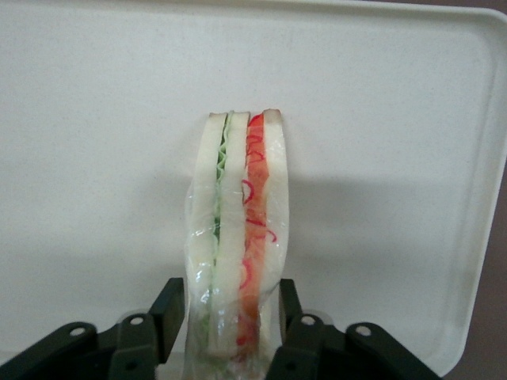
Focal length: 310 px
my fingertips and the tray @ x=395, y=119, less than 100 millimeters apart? no
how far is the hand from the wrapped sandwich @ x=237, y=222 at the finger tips around 4.2 centimeters
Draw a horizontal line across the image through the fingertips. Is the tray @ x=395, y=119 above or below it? above
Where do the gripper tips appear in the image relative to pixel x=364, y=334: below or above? above
